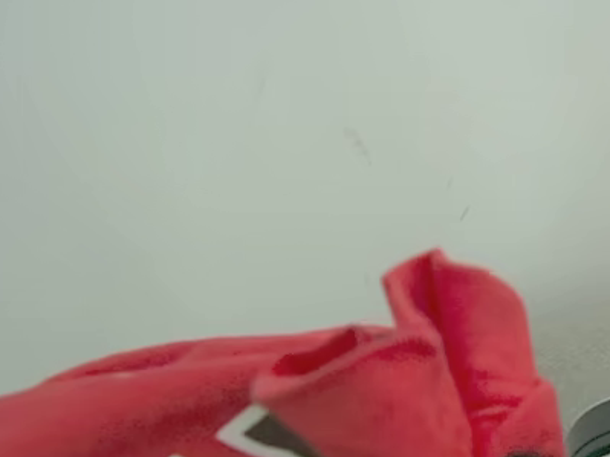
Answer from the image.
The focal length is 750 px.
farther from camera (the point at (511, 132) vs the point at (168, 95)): the point at (511, 132)
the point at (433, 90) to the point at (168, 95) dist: 262 millimetres
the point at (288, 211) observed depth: 730 millimetres
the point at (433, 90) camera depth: 759 millimetres
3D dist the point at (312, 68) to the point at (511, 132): 257 millimetres
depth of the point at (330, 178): 738 millimetres
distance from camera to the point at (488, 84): 790 millimetres
